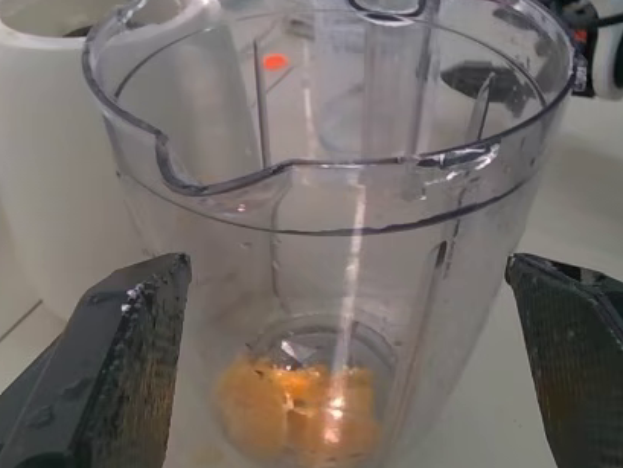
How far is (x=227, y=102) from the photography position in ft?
0.74

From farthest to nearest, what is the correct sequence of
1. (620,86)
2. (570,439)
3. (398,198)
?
(620,86) > (398,198) > (570,439)

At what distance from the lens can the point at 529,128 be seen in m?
0.12

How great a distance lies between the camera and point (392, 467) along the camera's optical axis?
0.26 m

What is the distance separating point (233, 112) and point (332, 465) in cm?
14.1

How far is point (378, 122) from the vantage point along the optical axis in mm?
236

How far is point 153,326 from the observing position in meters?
0.08

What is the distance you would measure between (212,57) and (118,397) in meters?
0.17

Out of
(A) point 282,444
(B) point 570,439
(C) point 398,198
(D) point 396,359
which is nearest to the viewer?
(B) point 570,439

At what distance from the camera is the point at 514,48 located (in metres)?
0.17

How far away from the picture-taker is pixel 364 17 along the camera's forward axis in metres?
0.21

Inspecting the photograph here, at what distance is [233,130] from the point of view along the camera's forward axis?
0.24 metres

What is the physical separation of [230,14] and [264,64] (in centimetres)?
2.3

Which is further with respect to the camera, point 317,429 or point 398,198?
point 317,429

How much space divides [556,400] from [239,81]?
0.17 m

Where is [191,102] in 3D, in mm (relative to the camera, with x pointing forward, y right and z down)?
(211, -43, -47)

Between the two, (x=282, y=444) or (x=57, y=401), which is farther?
(x=282, y=444)

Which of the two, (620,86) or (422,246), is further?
(620,86)

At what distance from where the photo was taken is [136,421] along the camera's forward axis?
0.236 ft

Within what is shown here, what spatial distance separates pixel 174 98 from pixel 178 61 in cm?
1.2

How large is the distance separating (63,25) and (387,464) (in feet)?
0.82

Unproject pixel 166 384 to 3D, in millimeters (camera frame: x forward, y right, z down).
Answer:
(88, -21, 22)

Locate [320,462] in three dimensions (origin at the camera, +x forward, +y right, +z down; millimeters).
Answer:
(227, 3, 86)
